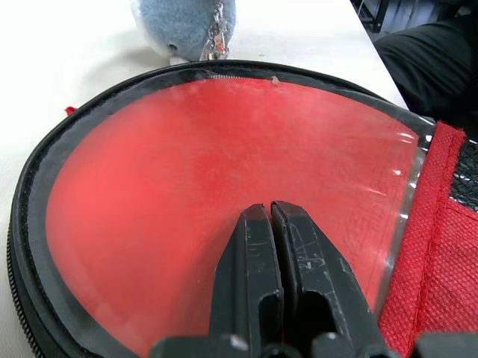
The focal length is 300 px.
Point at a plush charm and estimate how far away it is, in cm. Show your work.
Location: (184, 30)
Opposite edges: (140, 32), (232, 32)
Apparent span = 232 - 140 = 92 px
Real span ≈ 6.4 cm
Depth = focal length × real span / apparent span = 300 × 6.4 / 92 = 20.9 cm
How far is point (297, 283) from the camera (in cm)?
6.2
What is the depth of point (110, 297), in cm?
8.6
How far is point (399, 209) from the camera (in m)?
0.11
